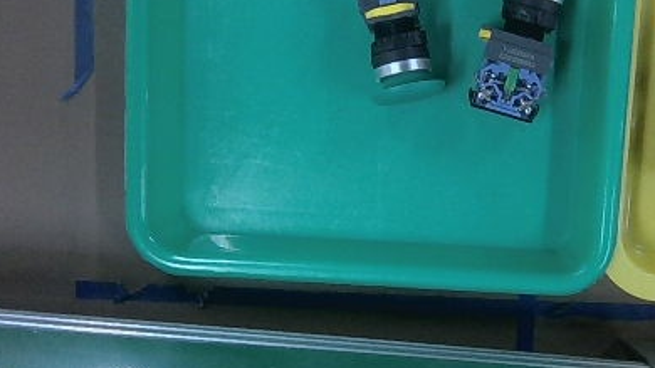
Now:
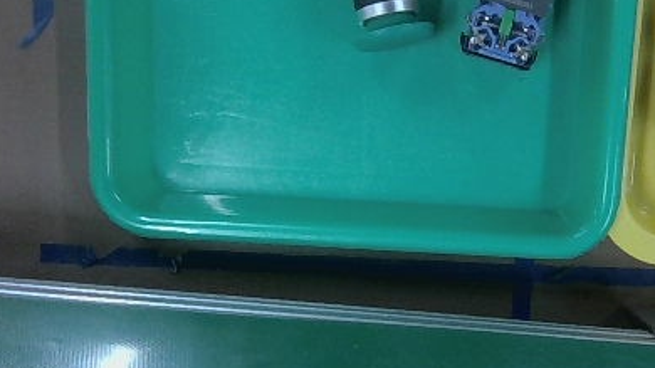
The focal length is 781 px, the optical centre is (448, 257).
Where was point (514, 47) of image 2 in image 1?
[519, 102]
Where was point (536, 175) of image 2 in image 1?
[538, 218]
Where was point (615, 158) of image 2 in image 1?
[611, 203]
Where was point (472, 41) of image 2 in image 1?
[480, 96]
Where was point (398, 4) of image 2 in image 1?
[413, 63]
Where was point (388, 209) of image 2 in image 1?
[401, 249]
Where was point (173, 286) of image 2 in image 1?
[200, 320]
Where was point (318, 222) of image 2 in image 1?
[336, 261]
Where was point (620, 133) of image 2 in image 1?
[615, 180]
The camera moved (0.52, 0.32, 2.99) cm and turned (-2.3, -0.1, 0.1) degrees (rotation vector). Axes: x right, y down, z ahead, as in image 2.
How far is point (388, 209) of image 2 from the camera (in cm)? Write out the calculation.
In image 1: (401, 249)
Lens distortion: small
With the camera's turn undone = (401, 249) rotated by (2.3, 0.1, -0.1) degrees = (402, 218)
Shift in x = 402 - 388 = 14 px
Pixels from centre = 402 - 448 = -46 px
Depth = (focal length × move right - pixels from centre × move ahead) / shift = (781 × 0.52 - (-46) × 2.99) / 14 = (406.12 - (-137.54)) / 14 = 543.66 / 14 = 38.8 cm
